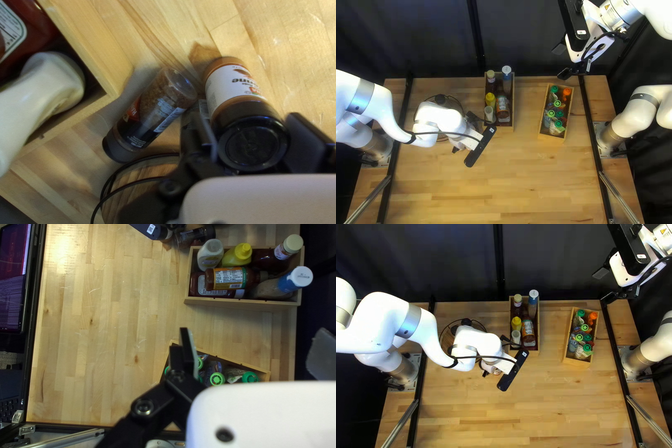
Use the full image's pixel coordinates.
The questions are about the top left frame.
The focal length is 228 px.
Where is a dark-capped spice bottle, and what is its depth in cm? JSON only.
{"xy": [153, 116], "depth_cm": 21.3}
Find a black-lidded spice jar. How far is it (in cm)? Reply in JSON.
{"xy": [232, 88], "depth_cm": 16.2}
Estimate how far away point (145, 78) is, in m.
0.240
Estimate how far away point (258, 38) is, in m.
0.206
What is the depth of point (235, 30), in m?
0.205
